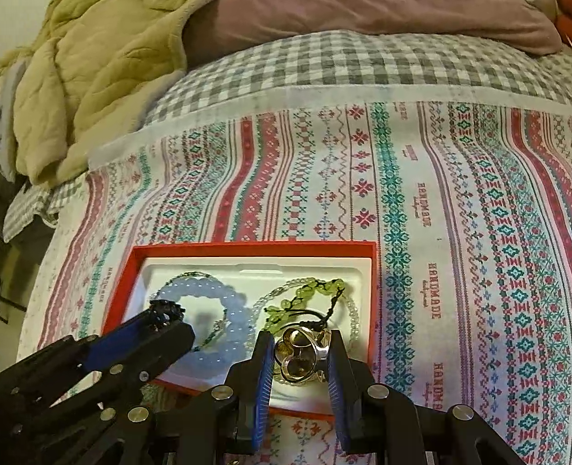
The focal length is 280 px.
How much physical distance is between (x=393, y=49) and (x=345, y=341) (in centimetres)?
37.3

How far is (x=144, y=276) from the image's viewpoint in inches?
7.78

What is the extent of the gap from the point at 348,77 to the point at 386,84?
0.148 ft

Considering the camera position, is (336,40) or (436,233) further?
(336,40)

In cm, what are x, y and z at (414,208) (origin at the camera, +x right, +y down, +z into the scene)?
(10.1, -2.1, 20.5)

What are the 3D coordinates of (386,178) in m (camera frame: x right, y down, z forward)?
(0.083, -0.047, 0.223)

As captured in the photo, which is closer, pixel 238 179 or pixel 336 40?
pixel 238 179

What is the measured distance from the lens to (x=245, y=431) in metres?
0.062

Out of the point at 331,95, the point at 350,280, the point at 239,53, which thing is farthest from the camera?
the point at 239,53

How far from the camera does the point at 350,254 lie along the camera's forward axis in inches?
6.07

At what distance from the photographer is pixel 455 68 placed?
10.33 inches

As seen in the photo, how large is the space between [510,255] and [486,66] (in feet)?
0.917

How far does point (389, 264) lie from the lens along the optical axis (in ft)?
0.625

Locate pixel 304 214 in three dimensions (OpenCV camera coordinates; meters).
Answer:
(0.015, -0.015, 0.231)

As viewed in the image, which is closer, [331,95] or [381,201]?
[381,201]

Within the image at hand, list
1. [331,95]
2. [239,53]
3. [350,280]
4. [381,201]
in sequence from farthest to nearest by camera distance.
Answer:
[239,53] > [331,95] > [381,201] > [350,280]

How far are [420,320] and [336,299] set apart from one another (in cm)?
6.6

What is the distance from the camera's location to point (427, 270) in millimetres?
178

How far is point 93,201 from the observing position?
1.291 feet

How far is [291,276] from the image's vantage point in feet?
0.544

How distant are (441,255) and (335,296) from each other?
9.3 centimetres

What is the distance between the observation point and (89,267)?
11.34 inches

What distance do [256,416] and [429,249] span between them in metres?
0.168
